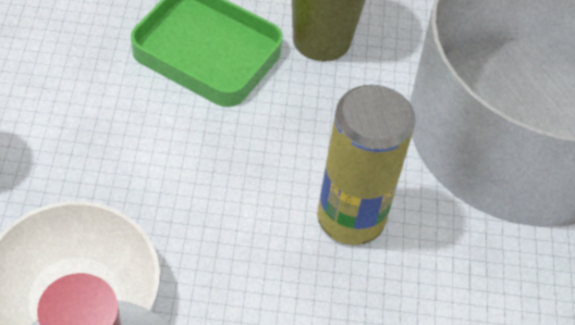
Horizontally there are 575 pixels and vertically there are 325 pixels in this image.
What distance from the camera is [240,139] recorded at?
801mm

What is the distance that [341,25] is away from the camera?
813 millimetres

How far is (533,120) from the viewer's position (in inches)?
32.64

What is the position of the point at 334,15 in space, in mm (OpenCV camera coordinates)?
(38, -118, 800)

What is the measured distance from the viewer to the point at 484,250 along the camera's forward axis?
75.9 cm

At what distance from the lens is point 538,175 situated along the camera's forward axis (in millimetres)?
718

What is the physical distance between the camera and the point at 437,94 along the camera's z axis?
738 mm

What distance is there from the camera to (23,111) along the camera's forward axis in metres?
0.802

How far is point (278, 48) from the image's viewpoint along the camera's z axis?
0.838 meters

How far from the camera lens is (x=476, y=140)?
2.367 ft

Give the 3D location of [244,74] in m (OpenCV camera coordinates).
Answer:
(-0.036, -0.074, 0.837)
